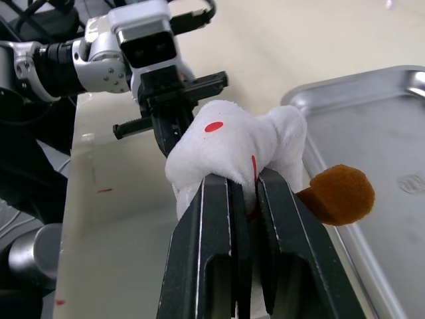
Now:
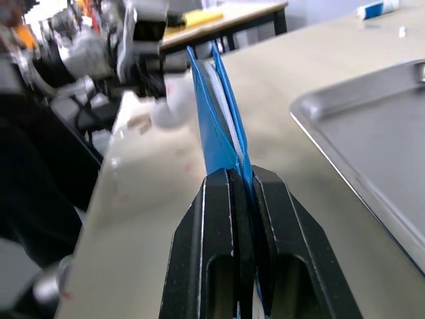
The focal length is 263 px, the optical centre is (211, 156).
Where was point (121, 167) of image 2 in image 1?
[96, 148]
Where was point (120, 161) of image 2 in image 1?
[93, 139]
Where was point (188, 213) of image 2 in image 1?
on the gripper
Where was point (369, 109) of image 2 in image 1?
[355, 114]
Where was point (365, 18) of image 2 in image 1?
out of view
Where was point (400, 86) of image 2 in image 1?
[387, 91]
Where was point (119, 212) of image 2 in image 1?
[102, 209]
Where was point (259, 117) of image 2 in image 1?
[246, 103]
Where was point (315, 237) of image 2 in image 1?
on the gripper
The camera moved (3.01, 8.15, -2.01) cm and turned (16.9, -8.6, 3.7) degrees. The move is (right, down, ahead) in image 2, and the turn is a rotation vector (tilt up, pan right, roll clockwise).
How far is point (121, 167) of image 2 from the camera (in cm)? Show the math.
Same point in image 1: (96, 148)
Lens distortion: small
Corrected for the turn = (96, 148) rotated by (-16.9, 8.6, -3.7) degrees = (139, 232)
Disparity in y = 232 − 167 = 65 px
Pixels from centre = 232 − 156 = 76 px
Depth = (focal length × move down − pixels from centre × move ahead) / disparity = (263 × 8.15 − 76 × (-2.01)) / 65 = (2143.45 − (-152.76)) / 65 = 2296.21 / 65 = 35.3 cm
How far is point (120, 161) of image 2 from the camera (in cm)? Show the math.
Same point in image 1: (93, 139)
Lens distortion: small
Corrected for the turn = (93, 139) rotated by (-16.9, 8.6, -3.7) degrees = (137, 223)
Disparity in y = 223 − 161 = 62 px
Pixels from centre = 223 − 156 = 67 px
Depth = (focal length × move down − pixels from centre × move ahead) / disparity = (263 × 8.15 − 67 × (-2.01)) / 62 = (2143.45 − (-134.67)) / 62 = 2278.12 / 62 = 36.7 cm
